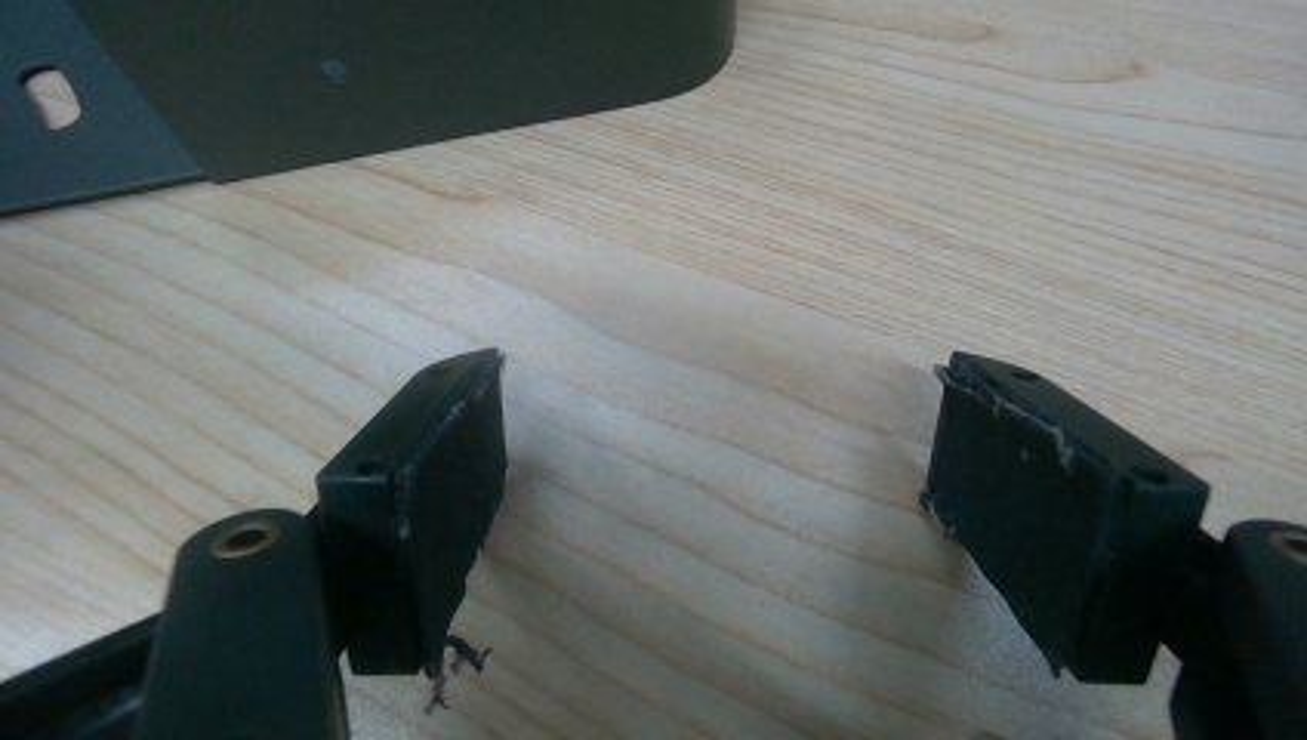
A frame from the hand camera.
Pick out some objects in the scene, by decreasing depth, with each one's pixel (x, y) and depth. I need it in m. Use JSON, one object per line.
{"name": "black metal bracket", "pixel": [171, 90], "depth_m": 0.121}
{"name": "black metal bracket", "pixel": [1092, 538], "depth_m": 0.072}

